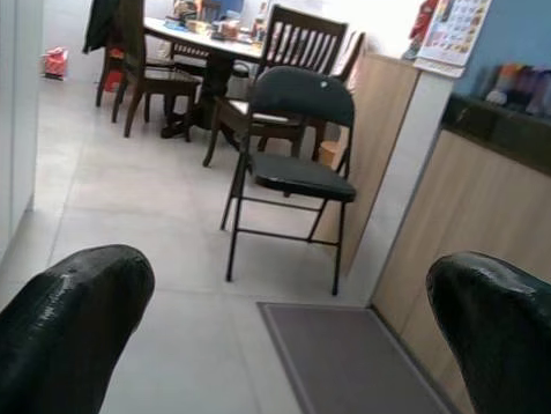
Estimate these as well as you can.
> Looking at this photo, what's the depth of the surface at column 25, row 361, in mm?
59 millimeters
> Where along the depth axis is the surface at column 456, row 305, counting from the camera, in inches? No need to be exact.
4 inches
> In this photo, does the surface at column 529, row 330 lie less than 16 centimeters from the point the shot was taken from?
yes
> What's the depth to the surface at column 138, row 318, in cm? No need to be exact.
10 centimeters
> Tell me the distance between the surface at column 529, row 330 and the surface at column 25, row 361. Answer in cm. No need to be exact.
7 centimeters
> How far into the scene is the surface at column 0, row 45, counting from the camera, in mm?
1032 millimeters
